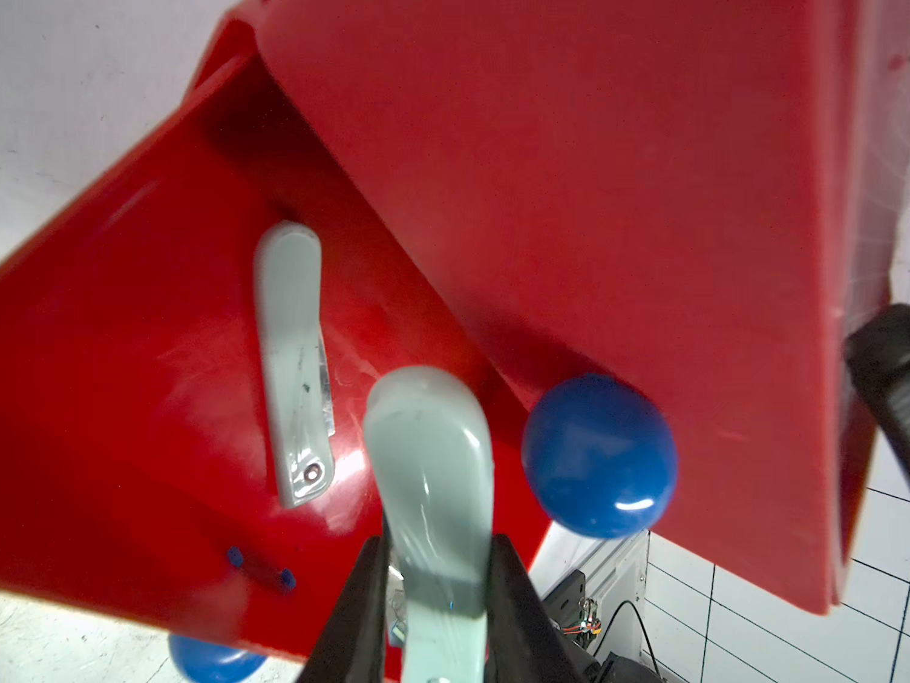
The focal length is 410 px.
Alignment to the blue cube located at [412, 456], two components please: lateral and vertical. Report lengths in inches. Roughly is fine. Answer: Not visible
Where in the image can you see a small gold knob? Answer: Not found
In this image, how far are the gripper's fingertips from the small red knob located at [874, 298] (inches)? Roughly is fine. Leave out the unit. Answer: Can't see any small red knob
